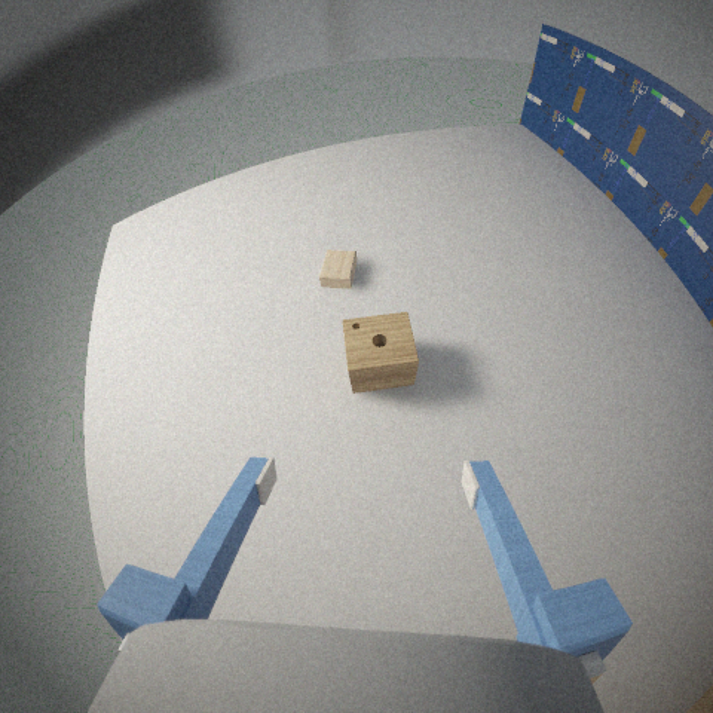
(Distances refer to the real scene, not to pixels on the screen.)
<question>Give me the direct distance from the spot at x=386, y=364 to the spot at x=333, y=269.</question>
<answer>0.16 m</answer>
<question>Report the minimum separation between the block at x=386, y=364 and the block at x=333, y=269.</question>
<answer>0.08 m</answer>
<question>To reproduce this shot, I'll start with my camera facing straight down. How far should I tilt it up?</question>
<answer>28°</answer>
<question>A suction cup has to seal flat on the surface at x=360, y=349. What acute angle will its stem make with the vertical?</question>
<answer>0°</answer>
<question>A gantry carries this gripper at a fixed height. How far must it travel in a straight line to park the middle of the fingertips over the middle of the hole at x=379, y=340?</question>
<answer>0.14 m</answer>
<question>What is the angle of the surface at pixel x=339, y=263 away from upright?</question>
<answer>90°</answer>
